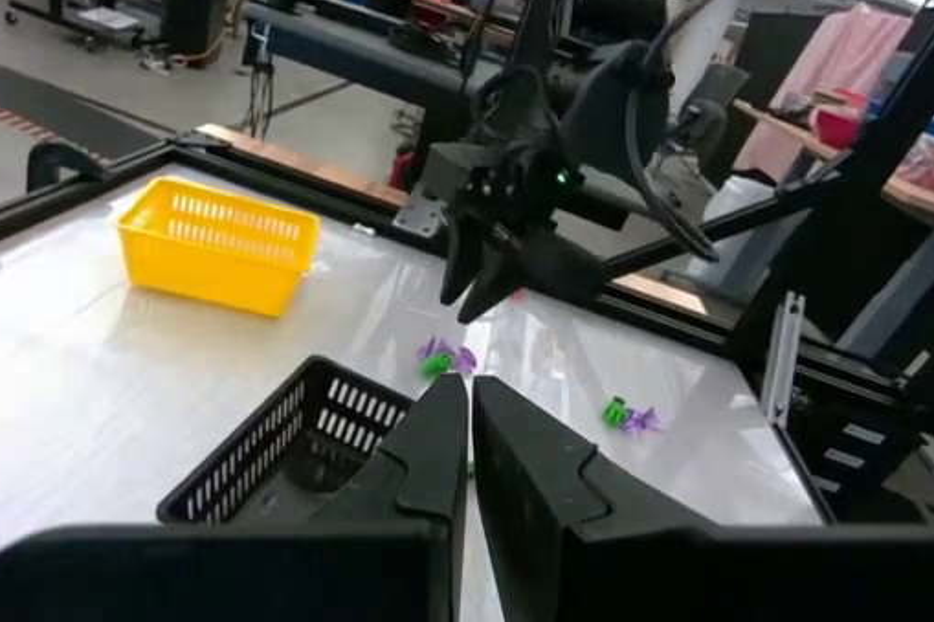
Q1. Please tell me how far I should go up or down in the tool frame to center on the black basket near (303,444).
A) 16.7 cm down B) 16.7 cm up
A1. A) 16.7 cm down

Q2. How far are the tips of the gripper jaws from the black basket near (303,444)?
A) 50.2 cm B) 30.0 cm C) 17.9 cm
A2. B) 30.0 cm

